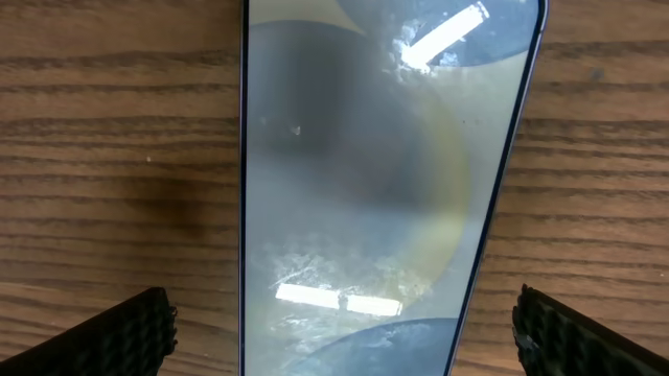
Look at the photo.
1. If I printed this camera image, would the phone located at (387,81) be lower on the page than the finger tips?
No.
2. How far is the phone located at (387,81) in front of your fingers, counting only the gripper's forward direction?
Close to 26 mm.
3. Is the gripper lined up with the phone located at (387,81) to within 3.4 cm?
No
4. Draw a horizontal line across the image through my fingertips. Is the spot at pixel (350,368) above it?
No.
